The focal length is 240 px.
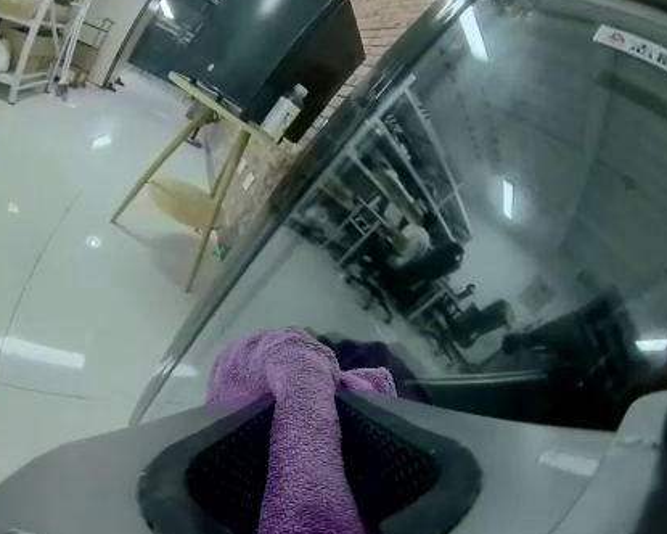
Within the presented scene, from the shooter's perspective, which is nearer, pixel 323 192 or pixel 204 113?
pixel 323 192

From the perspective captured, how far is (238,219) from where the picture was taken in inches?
50.04

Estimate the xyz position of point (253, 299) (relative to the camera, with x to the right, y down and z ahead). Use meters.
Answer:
(-0.083, 0.035, 0.241)

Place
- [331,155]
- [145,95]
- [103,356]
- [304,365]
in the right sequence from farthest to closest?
[145,95]
[103,356]
[331,155]
[304,365]

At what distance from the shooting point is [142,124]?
1769 mm

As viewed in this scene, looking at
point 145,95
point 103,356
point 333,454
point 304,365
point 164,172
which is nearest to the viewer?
point 333,454

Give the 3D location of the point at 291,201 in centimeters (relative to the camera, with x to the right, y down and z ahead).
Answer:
(-3.5, -5.7, 20.3)

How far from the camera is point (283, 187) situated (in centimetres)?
20.8

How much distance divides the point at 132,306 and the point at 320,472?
946 millimetres

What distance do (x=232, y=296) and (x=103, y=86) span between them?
374.3cm

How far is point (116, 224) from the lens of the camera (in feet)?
2.815

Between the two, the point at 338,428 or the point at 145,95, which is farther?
the point at 145,95

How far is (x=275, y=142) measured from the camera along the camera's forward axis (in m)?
0.684

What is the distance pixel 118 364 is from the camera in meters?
0.528

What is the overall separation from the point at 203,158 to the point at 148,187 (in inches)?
71.29

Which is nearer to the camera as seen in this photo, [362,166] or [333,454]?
[333,454]

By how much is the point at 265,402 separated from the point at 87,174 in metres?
1.642

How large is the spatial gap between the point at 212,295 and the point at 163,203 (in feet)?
2.695

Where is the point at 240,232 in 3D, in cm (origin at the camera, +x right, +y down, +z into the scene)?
(-49.0, -18.5, 121.1)

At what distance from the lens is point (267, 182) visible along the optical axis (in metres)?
1.172

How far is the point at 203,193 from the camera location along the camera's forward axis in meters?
1.055

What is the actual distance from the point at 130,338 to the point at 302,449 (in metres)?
0.855

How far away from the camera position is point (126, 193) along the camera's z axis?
1030 millimetres
